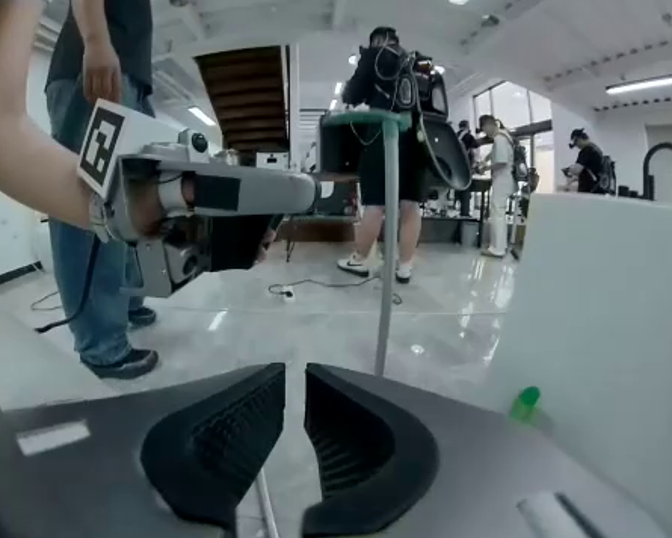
the point at (x=141, y=369) depth value: 1.8 feet
the point at (x=163, y=241) depth value: 0.5 feet
the point at (x=266, y=150) depth value: 10.2 feet
the point at (x=110, y=378) depth value: 1.6 feet
the point at (x=278, y=162) depth value: 10.4 feet
